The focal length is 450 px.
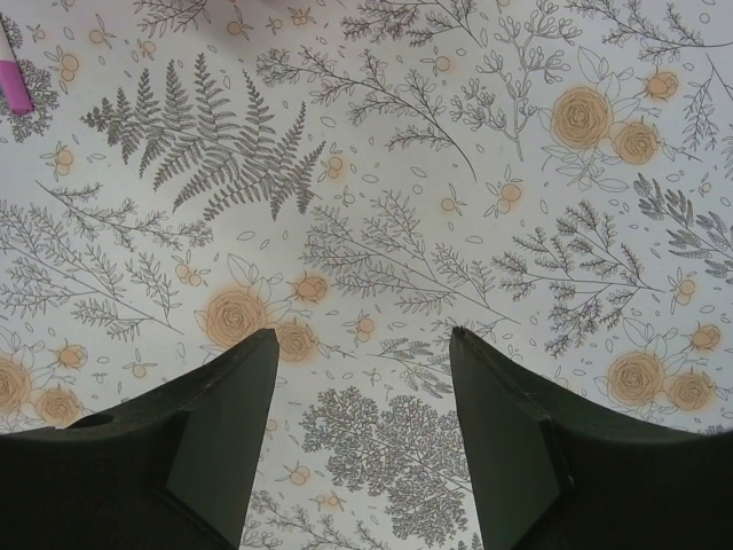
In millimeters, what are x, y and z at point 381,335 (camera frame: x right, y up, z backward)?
(10, -38, -308)

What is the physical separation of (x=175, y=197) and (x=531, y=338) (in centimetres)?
25.8

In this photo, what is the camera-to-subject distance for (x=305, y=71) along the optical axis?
288mm

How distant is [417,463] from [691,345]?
8.19 inches

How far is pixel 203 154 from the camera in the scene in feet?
0.963

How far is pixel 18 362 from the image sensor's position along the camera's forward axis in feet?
1.013

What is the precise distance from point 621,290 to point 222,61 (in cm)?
30.5

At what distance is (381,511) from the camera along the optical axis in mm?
323

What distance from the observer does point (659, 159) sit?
0.295m

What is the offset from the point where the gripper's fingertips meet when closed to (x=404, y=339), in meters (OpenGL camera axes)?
(0.027, -0.022, -0.159)

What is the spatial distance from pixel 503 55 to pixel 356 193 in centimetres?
12.9

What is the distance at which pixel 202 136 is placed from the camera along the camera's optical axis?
0.292m

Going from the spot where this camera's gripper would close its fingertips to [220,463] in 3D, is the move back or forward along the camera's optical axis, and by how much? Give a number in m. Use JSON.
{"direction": "back", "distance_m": 0.056}

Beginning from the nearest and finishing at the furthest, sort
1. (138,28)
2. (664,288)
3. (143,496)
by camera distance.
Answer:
1. (143,496)
2. (138,28)
3. (664,288)

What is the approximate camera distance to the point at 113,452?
0.179ft

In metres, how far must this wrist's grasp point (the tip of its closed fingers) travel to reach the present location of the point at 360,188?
0.167

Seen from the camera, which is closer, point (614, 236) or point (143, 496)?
point (143, 496)

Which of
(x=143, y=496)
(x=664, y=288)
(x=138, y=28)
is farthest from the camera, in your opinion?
(x=664, y=288)

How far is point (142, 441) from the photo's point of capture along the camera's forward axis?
0.204 feet

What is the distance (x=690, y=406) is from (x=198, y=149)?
15.03 inches

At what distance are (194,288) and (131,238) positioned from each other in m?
0.053

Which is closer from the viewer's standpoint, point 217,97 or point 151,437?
point 151,437

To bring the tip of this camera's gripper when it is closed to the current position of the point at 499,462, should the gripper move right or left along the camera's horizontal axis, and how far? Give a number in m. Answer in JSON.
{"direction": "right", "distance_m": 0.029}

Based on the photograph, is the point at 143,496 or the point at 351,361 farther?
the point at 351,361

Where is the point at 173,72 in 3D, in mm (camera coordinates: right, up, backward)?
(-125, 134, -288)

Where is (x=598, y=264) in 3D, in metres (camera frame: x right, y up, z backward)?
(0.157, 0.011, -0.303)

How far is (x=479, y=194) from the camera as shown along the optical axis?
29.7cm
